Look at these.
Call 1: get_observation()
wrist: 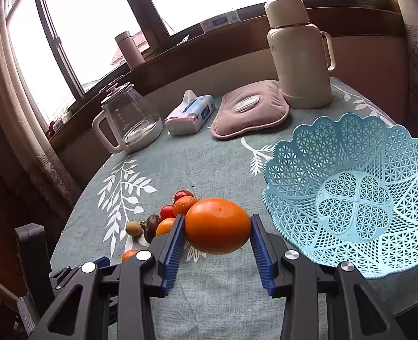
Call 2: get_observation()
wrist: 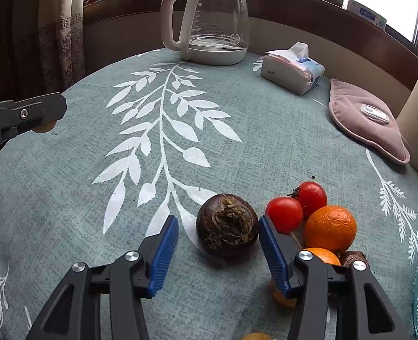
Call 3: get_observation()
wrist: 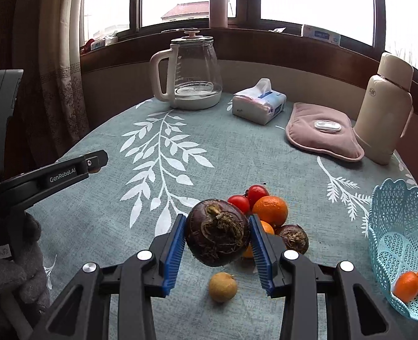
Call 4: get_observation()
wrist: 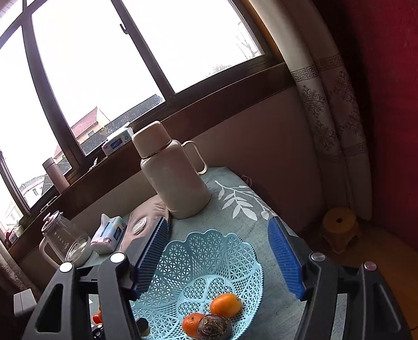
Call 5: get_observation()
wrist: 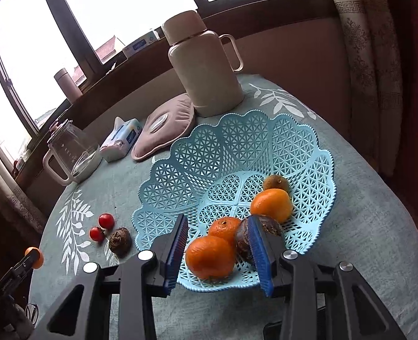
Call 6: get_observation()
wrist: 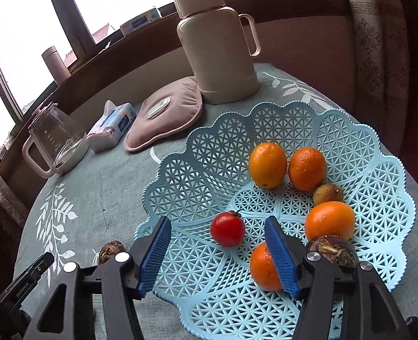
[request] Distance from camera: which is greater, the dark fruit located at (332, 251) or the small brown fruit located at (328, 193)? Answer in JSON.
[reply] {"value": "small brown fruit"}
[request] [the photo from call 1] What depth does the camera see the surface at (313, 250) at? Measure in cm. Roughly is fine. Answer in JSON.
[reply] {"value_cm": 13}
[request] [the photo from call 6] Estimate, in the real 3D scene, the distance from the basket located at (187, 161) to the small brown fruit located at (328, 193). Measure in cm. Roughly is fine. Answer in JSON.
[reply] {"value_cm": 14}
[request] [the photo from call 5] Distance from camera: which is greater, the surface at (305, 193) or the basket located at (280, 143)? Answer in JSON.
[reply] {"value": "basket located at (280, 143)"}
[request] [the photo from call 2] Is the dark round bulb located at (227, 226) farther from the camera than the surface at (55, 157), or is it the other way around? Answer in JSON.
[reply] {"value": "surface at (55, 157)"}
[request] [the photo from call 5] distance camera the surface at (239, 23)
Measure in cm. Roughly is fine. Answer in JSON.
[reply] {"value_cm": 50}
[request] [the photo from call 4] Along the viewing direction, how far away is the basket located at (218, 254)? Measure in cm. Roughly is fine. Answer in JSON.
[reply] {"value_cm": 29}
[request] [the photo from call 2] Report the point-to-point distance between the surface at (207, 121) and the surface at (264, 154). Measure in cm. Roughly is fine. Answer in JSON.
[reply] {"value_cm": 7}
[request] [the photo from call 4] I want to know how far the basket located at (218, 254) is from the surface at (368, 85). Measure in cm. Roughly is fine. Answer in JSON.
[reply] {"value_cm": 86}
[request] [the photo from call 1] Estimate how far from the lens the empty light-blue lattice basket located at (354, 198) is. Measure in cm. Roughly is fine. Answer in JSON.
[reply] {"value_cm": 17}
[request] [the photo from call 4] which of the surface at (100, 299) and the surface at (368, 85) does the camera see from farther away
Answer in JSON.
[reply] {"value": "surface at (368, 85)"}
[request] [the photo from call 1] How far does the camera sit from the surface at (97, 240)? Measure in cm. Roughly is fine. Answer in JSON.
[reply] {"value_cm": 31}
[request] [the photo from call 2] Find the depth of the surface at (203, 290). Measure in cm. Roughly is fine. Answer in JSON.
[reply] {"value_cm": 10}
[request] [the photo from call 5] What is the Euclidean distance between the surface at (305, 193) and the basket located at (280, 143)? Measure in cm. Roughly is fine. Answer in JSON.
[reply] {"value_cm": 8}
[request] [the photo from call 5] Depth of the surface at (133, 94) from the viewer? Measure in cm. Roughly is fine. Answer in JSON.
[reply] {"value_cm": 62}
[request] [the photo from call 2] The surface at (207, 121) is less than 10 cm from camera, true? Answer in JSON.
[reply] {"value": false}
